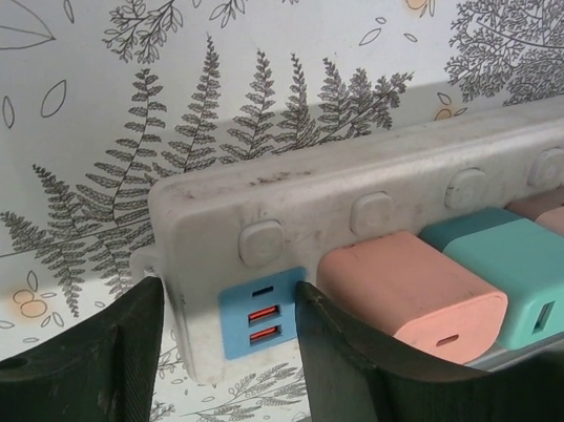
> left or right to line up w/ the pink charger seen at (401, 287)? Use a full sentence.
To grasp the pink charger seen at (401, 287), the jaws have to slide right.
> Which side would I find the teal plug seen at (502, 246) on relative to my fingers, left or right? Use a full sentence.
To reach the teal plug seen at (502, 246), the hand has to go right.
